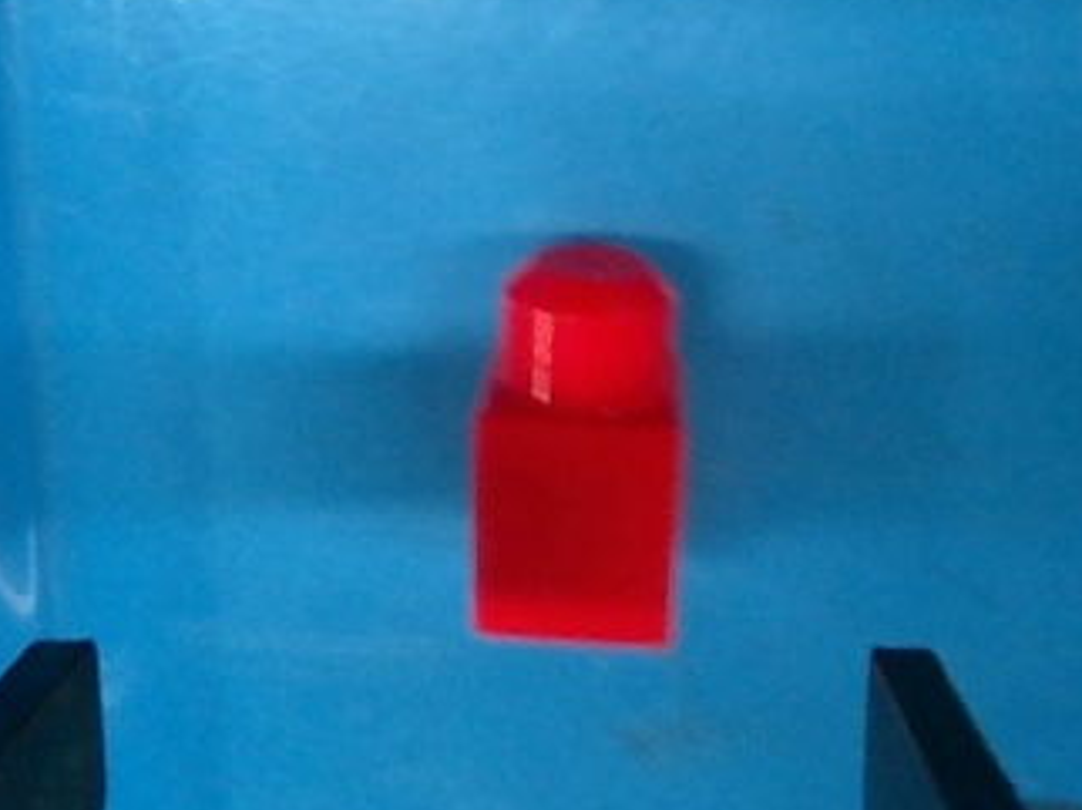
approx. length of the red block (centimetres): 6.1
